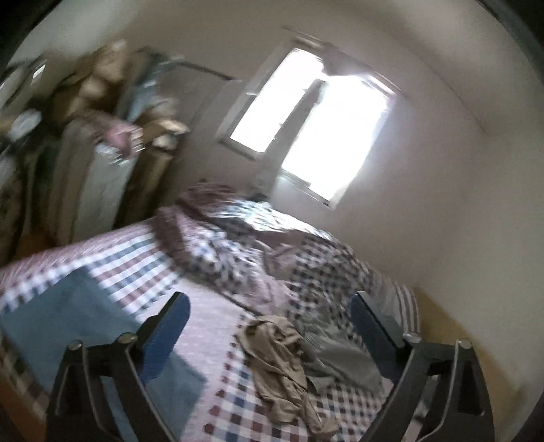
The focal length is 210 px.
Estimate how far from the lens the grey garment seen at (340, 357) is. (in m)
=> Roughly 0.601 meters from the viewpoint.
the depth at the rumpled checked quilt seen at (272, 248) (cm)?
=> I'd say 100.0 centimeters.
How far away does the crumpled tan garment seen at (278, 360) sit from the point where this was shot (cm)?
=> Somewhere near 52.0 centimeters.
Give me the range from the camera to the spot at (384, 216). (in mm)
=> About 1402 millimeters from the camera.
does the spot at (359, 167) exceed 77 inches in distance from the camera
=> nope
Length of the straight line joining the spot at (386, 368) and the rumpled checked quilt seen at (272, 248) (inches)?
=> Just about 36.4 inches.
